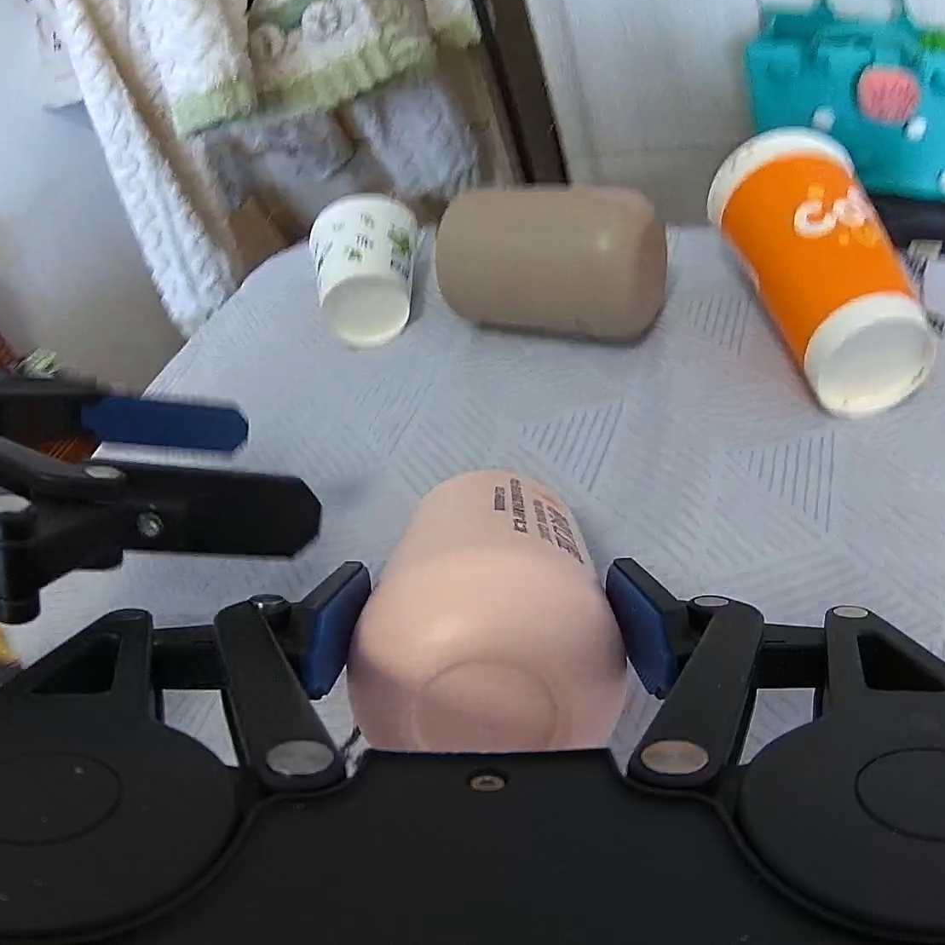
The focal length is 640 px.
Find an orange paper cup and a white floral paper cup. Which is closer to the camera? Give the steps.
Orange paper cup: pixel (819, 264), depth ≈ 23.7 cm
White floral paper cup: pixel (365, 273), depth ≈ 34.6 cm
Comparison: 23.7 < 34.6
Closer: orange paper cup
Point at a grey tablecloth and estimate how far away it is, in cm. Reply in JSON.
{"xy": [861, 520], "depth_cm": 21.4}
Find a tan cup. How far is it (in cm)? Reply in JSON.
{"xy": [552, 273], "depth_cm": 29.7}
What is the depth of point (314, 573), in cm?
26.6
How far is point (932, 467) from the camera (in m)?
0.219
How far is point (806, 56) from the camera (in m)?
0.571
